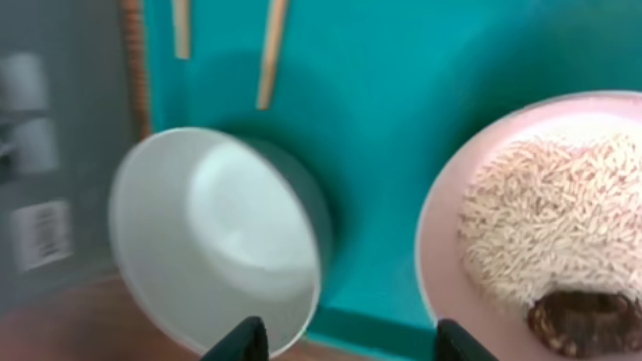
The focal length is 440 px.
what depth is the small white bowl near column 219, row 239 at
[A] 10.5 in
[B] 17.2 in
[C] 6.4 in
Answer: A
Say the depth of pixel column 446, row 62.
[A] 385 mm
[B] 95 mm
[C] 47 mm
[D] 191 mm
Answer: D
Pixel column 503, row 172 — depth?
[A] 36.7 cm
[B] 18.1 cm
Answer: B
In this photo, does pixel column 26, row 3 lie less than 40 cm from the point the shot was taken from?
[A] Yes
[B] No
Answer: A
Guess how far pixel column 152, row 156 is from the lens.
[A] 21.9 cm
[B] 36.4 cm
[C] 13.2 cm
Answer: A
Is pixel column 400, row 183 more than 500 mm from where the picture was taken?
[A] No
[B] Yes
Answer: A
